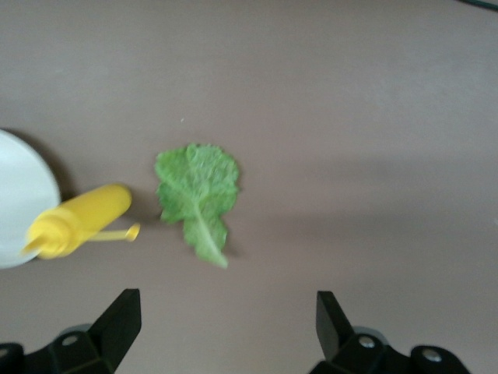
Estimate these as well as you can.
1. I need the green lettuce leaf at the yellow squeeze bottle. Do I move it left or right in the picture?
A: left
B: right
A: left
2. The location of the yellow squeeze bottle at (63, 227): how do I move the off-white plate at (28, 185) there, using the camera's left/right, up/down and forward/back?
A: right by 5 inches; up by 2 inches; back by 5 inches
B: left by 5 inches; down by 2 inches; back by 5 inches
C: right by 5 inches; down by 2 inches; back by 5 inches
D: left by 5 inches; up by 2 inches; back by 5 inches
C: right by 5 inches; down by 2 inches; back by 5 inches
